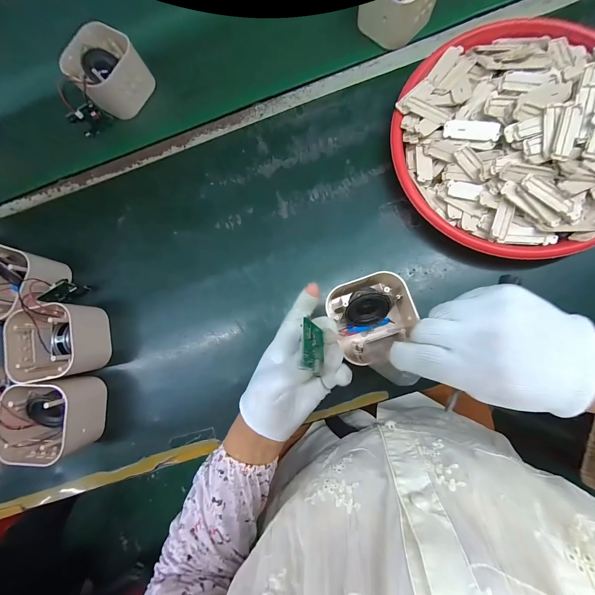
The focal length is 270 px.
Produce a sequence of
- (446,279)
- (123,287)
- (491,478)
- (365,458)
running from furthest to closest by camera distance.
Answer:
(123,287)
(446,279)
(365,458)
(491,478)

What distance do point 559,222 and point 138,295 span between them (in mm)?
529

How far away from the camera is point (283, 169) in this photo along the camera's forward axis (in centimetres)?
37.1

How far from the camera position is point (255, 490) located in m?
0.291

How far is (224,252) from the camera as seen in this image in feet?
1.197

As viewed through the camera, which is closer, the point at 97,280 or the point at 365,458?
the point at 365,458

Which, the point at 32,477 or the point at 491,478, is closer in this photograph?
the point at 491,478

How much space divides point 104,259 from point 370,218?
1.235 feet

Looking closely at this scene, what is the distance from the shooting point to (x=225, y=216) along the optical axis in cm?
37.3

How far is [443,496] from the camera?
19.1cm

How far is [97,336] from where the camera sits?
0.348 m

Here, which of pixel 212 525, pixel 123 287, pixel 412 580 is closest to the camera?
pixel 412 580

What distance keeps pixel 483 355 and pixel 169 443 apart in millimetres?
364

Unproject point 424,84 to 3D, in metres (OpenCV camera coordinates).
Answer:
(0.159, -0.265, 0.333)

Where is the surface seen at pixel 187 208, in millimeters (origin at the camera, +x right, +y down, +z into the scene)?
(-154, -125, 375)

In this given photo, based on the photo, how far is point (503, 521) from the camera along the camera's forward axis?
0.568 ft

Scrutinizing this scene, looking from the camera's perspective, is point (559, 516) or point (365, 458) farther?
point (365, 458)

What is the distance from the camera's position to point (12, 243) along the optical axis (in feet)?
1.300

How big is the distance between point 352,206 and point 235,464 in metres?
0.337

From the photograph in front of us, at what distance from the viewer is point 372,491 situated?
21.0 cm

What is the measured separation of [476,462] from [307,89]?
0.476 meters

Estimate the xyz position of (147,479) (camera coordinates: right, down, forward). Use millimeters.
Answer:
(-572, 696, 1024)

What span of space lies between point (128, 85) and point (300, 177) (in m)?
0.286
